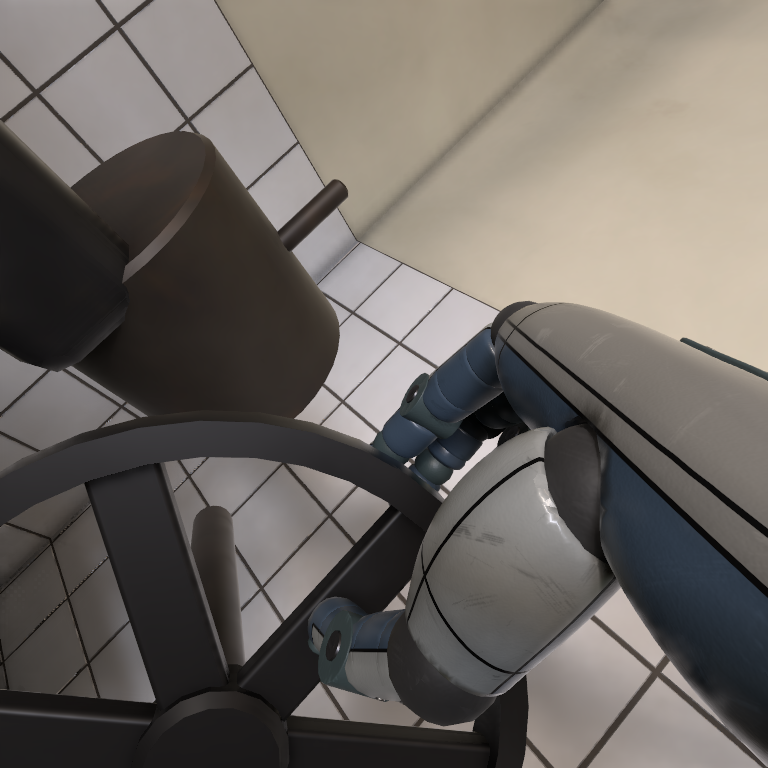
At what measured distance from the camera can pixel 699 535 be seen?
0.190ft

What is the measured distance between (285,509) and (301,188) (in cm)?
62.4

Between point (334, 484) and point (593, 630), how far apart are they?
0.427m

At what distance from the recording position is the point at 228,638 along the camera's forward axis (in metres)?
0.195

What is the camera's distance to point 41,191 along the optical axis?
0.558ft

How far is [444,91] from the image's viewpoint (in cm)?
115.9

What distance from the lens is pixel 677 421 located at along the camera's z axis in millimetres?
68

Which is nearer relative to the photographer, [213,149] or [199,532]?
[213,149]

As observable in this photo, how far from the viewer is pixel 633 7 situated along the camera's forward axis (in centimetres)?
125.8

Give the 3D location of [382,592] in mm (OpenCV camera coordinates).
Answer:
(0, 65, 164)

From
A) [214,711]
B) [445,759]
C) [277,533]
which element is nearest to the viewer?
[214,711]

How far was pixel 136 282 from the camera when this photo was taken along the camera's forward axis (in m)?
0.199

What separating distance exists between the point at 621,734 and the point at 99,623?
81.5cm

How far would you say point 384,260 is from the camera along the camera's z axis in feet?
3.656

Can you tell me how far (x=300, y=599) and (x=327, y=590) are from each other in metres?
0.672

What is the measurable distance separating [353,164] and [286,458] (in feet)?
3.508

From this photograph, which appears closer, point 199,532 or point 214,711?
point 214,711

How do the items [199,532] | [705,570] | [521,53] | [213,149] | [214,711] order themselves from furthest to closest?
[521,53] → [199,532] → [213,149] → [214,711] → [705,570]

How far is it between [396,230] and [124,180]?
3.156 feet

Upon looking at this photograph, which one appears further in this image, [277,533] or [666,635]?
[277,533]

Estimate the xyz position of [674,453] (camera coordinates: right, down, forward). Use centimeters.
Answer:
(3.6, 0.9, 6.5)

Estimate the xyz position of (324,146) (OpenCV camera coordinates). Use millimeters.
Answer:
(-118, -472, 1045)

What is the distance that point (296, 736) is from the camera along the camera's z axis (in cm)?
16.0
